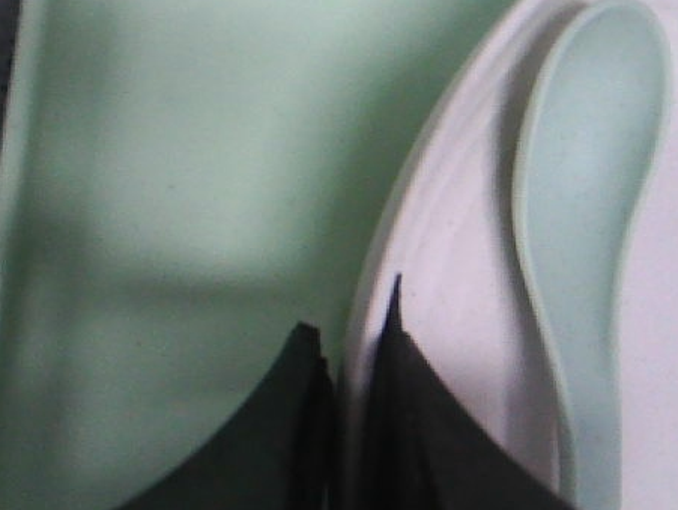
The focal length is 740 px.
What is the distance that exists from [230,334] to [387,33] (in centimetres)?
7.0

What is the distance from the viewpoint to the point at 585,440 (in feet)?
0.540

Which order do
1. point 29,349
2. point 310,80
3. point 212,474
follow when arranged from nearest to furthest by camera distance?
point 212,474
point 29,349
point 310,80

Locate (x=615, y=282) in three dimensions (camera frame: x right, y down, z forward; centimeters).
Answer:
(6.3, 0.6, 16.7)

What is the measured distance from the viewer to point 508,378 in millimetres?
156

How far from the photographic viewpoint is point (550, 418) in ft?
0.534

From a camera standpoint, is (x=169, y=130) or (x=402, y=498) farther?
(x=169, y=130)

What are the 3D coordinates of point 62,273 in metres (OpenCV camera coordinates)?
(-0.043, 0.003, 0.117)

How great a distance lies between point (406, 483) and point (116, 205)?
68mm

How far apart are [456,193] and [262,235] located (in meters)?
0.040

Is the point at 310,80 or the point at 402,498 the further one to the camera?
the point at 310,80

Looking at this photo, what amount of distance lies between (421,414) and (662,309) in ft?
0.378

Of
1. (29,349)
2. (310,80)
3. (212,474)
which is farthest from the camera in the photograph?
(310,80)

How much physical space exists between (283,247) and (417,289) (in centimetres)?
2.7

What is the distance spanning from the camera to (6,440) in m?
0.111

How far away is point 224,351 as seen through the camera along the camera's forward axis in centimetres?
13.3

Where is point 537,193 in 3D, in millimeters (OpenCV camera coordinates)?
(41, -13, 152)

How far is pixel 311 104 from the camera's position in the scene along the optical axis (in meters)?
0.143

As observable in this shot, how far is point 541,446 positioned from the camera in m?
0.161

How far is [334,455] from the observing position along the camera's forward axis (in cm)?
11.1

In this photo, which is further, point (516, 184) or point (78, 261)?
point (516, 184)

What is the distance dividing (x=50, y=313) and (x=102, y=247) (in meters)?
0.013

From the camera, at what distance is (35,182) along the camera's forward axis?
0.367ft
